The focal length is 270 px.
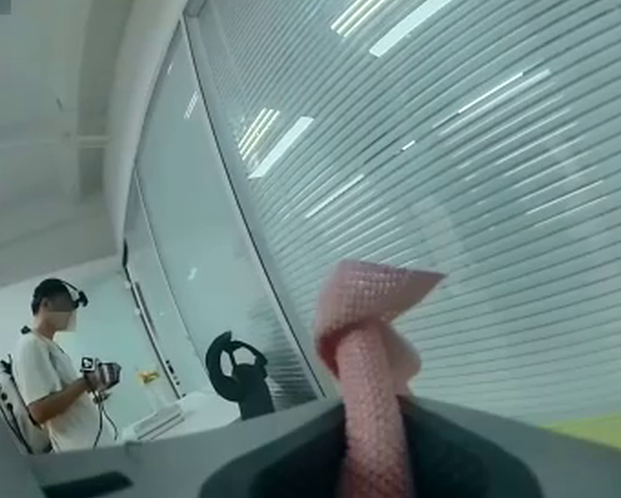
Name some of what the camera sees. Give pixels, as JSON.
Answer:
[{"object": "cloth", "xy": [366, 475]}]

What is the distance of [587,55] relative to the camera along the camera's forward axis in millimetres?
198

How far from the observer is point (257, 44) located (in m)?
0.654

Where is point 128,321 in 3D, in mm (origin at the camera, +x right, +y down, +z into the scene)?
(-1985, 747, 2777)

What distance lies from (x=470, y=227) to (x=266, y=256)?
547mm

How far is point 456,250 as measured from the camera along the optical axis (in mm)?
396

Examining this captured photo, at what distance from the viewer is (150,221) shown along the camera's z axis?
5.286 feet

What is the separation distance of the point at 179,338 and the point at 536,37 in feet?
6.844

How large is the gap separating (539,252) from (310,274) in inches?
19.23

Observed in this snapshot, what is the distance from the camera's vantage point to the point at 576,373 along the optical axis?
27.3 cm

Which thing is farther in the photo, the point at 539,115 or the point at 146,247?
the point at 146,247

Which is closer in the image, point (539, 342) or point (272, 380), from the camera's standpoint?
point (539, 342)

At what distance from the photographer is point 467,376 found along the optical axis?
419 mm

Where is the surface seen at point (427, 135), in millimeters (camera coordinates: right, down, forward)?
(179, -184, 394)

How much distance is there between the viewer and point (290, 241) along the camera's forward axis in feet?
2.265

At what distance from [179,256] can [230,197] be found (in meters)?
0.651

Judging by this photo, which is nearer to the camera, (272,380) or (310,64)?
(310,64)

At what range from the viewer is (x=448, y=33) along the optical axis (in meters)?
0.328
